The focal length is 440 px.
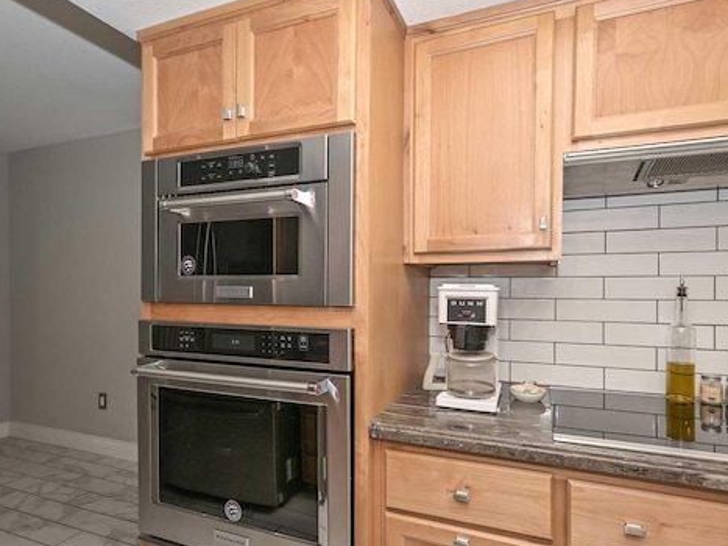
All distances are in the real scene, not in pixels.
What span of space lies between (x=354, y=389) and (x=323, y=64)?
0.97m

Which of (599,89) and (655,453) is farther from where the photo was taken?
(599,89)

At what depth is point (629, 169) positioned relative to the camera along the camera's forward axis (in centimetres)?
139

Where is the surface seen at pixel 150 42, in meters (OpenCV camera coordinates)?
(-0.77, -0.82, 1.59)

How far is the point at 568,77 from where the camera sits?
139 cm

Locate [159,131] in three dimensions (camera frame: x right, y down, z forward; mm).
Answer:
(-725, -497, 1567)

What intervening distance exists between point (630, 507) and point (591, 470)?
0.12 meters

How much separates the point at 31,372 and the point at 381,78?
384 cm

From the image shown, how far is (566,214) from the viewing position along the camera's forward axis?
5.62ft

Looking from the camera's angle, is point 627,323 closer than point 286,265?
No

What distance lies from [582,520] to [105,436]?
133 inches

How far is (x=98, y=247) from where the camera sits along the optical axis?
10.8ft

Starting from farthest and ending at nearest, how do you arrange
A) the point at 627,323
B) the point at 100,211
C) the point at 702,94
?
the point at 100,211
the point at 627,323
the point at 702,94

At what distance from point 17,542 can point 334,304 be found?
2276mm

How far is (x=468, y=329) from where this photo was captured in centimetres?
150

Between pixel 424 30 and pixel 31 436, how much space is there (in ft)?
13.7

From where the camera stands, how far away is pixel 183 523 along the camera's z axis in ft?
4.69

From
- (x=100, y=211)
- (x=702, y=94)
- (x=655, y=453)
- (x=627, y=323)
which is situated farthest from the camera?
(x=100, y=211)

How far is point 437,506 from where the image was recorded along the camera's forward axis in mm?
1203

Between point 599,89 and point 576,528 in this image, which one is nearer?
point 576,528

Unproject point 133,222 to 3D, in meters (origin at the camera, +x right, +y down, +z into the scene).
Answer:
(-1.66, -0.36, 3.16)

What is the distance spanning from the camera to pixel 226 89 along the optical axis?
1455 mm

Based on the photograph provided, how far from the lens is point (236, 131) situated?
1434mm
